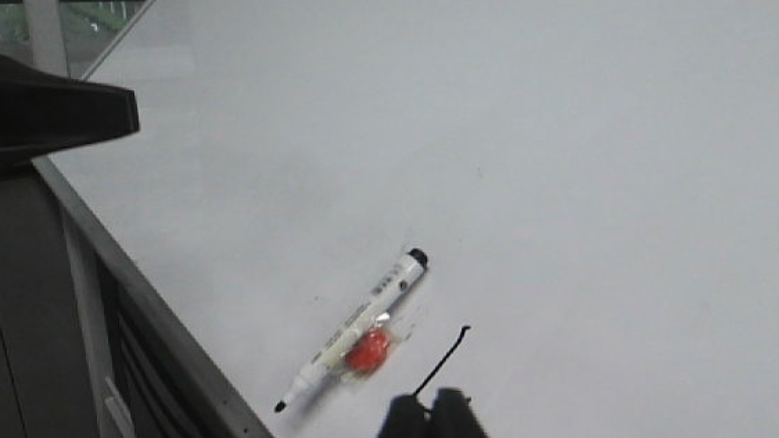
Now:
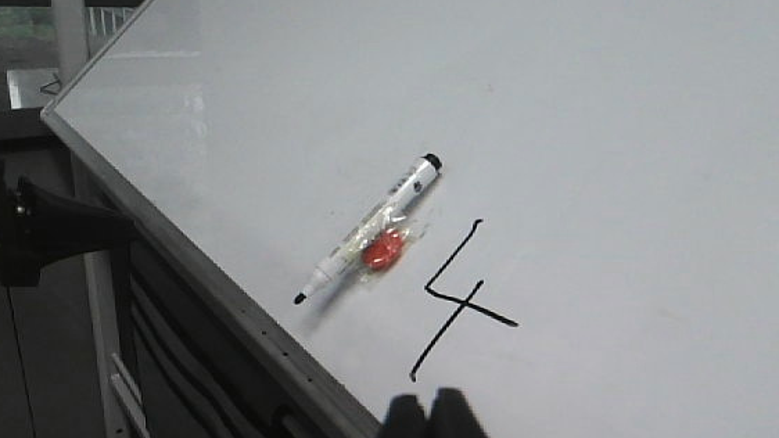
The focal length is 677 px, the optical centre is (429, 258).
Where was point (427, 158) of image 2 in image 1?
[413, 255]
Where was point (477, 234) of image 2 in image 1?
[464, 343]
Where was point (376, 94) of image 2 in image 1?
[362, 165]
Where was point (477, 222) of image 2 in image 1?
[464, 329]
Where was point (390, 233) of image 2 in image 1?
[374, 336]
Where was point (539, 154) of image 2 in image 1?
[529, 257]
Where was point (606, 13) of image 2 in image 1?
[599, 99]
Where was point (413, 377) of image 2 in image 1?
out of view
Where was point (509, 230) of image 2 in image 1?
[497, 343]
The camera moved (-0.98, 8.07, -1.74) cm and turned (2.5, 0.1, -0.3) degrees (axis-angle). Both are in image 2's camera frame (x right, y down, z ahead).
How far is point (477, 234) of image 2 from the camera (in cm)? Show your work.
In image 1: (464, 343)
Lens distortion: small
With the camera's turn undone = (464, 343) rotated by (-2.5, -0.1, 0.3) degrees = (463, 373)
Shift in y = 373 − 234 = 139 px
Pixels from centre = 373 − 258 = 115 px
Depth = (focal length × move down − pixels from centre × move ahead) ÷ shift = (677 × 8.07 − 115 × (-1.74)) ÷ 139 = (5463.39 − (-200.1)) ÷ 139 = 5663.49 ÷ 139 = 40.7 cm
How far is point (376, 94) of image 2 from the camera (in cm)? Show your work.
In image 1: (362, 165)
Lens distortion: small
With the camera's turn undone = (362, 165) rotated by (-2.5, -0.1, 0.3) degrees = (362, 195)
Shift in y = 195 − 94 = 101 px
Pixels from centre = 195 − 258 = -63 px
Depth = (focal length × move down − pixels from centre × move ahead) ÷ shift = (677 × 8.07 − (-63) × (-1.74)) ÷ 101 = (5463.39 − 109.62) ÷ 101 = 5353.77 ÷ 101 = 53.0 cm
